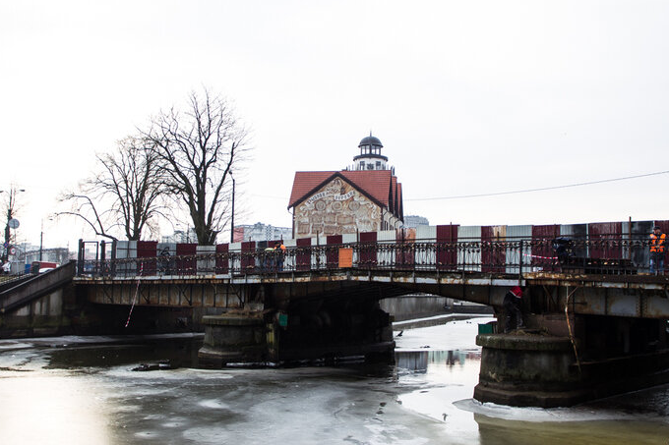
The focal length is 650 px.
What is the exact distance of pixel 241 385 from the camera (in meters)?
21.5

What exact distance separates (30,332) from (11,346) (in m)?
4.67

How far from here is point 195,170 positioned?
144 feet

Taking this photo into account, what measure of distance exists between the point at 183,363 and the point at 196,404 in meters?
11.0

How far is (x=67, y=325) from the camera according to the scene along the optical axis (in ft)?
131

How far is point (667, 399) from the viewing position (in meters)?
19.6

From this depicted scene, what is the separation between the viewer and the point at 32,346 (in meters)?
34.0

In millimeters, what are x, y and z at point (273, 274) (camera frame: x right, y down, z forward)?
(-2580, 2189, 27236)

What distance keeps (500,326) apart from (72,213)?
35.0 metres

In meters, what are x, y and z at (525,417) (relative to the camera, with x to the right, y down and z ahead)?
(4.77, 4.89, 16.21)

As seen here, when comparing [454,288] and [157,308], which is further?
[157,308]

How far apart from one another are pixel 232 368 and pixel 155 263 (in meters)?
13.7

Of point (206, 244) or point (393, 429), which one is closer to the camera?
point (393, 429)

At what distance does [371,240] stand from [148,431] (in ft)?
56.8

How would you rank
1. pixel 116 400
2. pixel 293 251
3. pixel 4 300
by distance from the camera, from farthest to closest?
pixel 4 300, pixel 293 251, pixel 116 400

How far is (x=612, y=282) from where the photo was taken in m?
16.8

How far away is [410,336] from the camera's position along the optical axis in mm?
44261

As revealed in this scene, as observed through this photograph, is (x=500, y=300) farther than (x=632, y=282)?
Yes

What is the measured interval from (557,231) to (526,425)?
28.1ft

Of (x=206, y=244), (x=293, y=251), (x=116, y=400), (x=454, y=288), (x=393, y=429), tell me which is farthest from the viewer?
(x=206, y=244)

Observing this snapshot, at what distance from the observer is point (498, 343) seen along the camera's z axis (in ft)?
58.7

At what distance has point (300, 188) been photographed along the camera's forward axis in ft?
232

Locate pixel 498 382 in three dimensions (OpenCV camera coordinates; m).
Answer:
(4.51, 4.42, 17.89)
